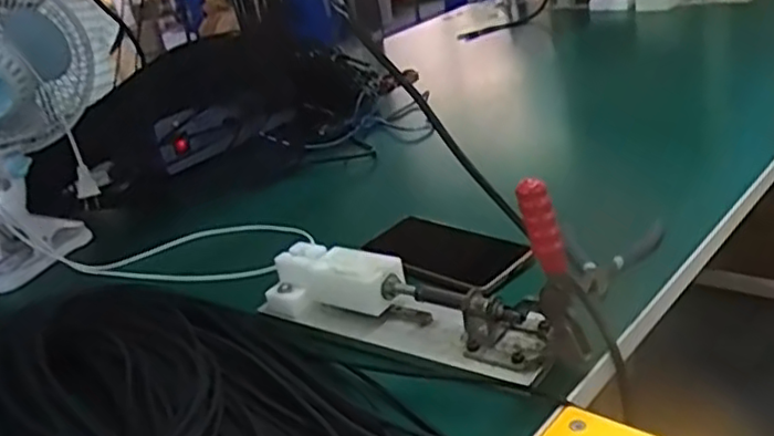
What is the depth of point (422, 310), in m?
0.515
